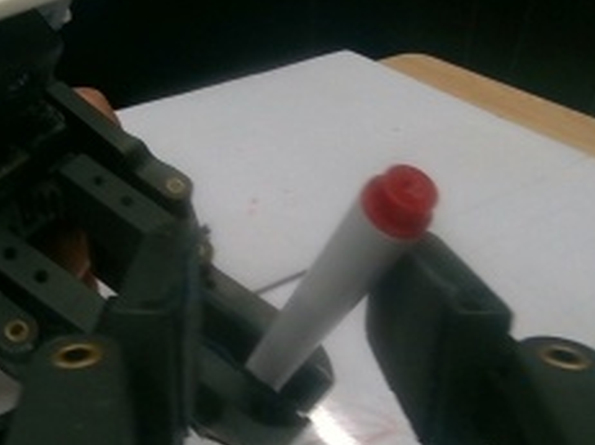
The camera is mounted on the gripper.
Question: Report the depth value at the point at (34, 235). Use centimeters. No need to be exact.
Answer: 16 cm

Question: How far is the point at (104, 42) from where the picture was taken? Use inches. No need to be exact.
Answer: 35 in

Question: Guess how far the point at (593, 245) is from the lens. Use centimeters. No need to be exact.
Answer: 33 cm

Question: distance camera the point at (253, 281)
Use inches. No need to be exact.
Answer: 12 in

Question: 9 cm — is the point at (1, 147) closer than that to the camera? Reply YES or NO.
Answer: NO

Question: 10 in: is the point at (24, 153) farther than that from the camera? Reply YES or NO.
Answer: NO

